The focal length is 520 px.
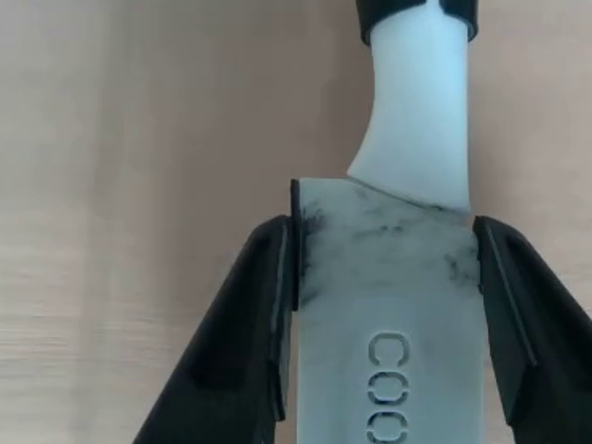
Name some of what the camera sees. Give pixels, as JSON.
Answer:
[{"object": "blade", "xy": [388, 286]}]

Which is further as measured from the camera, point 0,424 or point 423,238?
point 0,424

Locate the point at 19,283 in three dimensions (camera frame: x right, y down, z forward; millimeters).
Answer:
(-90, 21, 179)

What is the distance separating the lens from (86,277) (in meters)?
0.18

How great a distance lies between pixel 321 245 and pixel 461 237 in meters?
0.03

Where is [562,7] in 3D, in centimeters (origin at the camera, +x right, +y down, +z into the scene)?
(10.0, -8.0, 18.6)

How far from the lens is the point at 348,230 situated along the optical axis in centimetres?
12.3

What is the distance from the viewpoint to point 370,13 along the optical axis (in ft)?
0.44

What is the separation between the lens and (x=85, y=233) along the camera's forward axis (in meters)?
0.18

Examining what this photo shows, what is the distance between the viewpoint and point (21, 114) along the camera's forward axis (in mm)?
193

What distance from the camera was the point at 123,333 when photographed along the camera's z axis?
17.2 centimetres

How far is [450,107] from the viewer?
4.97 inches

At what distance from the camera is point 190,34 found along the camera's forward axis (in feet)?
0.64

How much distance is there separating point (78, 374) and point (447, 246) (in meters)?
0.12

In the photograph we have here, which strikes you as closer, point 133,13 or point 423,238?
point 423,238

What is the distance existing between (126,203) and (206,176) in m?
0.03

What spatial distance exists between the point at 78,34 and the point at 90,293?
9.5 centimetres
